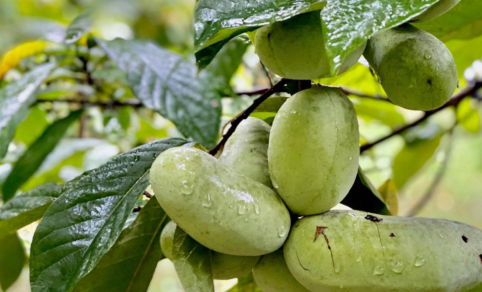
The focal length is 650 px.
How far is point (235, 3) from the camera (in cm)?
38.8
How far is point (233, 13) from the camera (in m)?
0.380
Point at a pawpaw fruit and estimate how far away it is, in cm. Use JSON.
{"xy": [314, 150], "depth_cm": 39.3}
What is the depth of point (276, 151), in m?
0.403
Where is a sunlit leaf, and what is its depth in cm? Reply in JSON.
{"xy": [36, 154], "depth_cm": 72.4}
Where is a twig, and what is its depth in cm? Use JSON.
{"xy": [247, 113], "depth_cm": 45.7}
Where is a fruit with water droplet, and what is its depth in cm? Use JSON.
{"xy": [222, 198], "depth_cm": 38.0}
